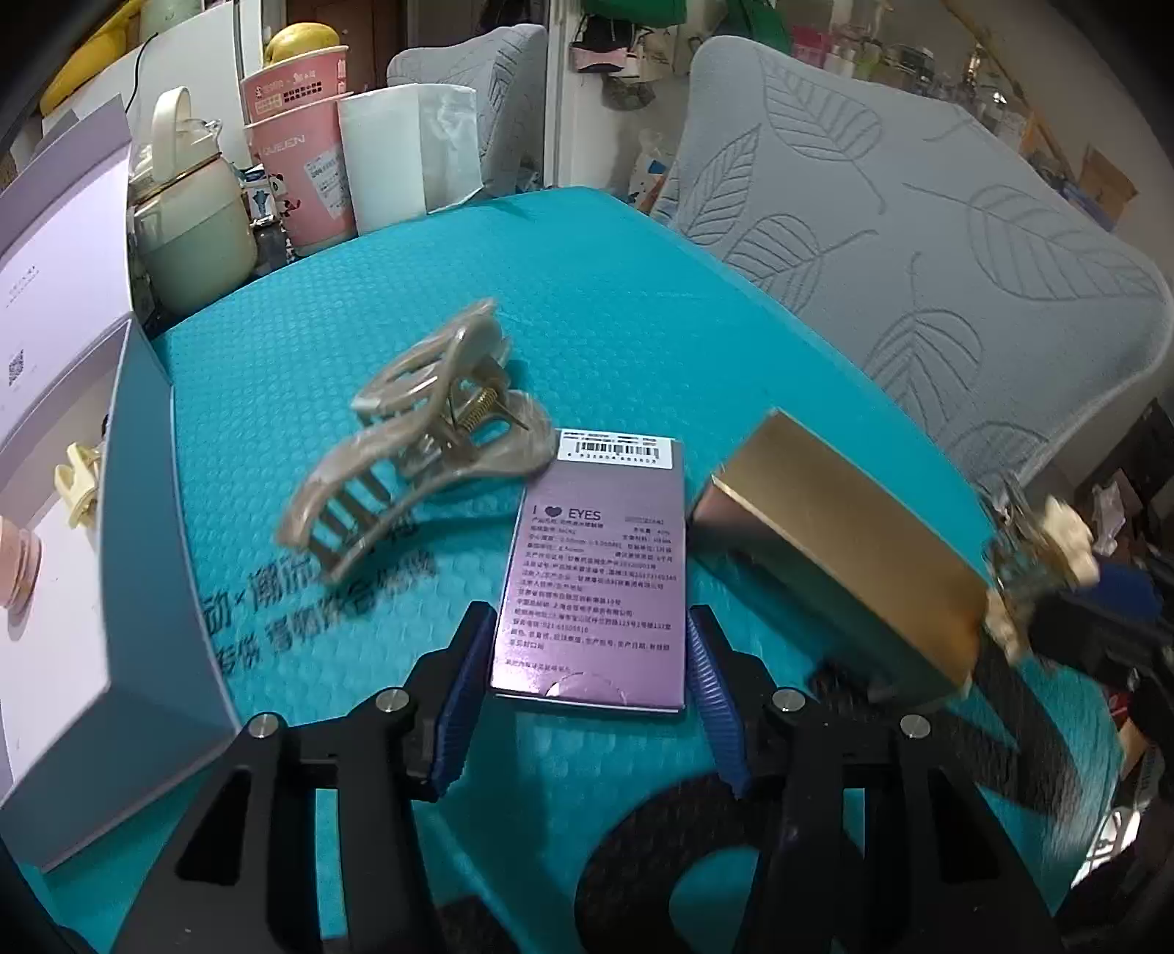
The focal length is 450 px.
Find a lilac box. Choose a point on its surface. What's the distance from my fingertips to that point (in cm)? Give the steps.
Where the fingertips would meet: pixel (584, 614), depth ~ 13.1 cm
Lilac box: pixel (593, 601), depth ~ 11.7 cm
Forward = object depth - fingertip depth = 11.7 - 13.1 = -1.4 cm
Right of the fingertips ~ 0.2 cm
Down from the fingertips ~ -0.7 cm
Distance = sqrt(forward**2 + right**2 + down**2) = sqrt((-1.4)**2 + 0.2**2 + (-0.7)**2) = 1.6 cm
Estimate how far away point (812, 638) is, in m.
0.125
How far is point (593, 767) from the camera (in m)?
0.106
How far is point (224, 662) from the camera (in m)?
0.108
